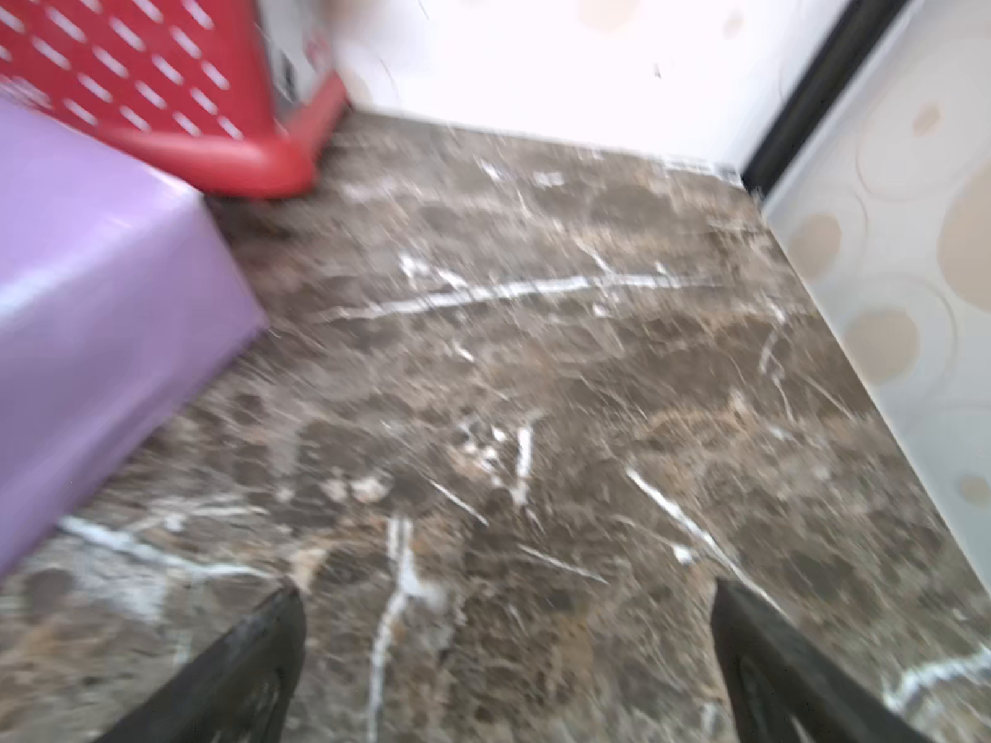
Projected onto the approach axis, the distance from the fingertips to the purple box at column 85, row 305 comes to 2.6 in.
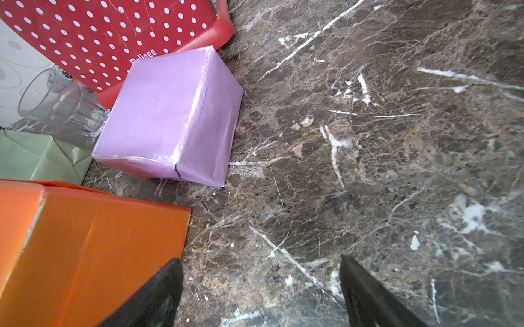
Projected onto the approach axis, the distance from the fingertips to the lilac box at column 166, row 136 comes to 4.2 in.
